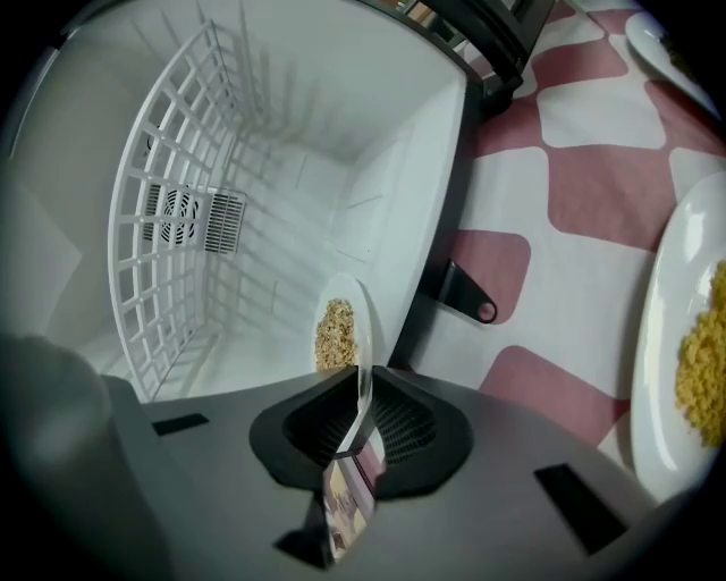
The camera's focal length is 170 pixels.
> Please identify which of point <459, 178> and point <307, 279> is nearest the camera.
point <459, 178>
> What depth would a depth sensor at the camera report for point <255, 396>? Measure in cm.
6.2
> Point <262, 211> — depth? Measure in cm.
22.7
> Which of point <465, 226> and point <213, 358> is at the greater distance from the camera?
point <213, 358>
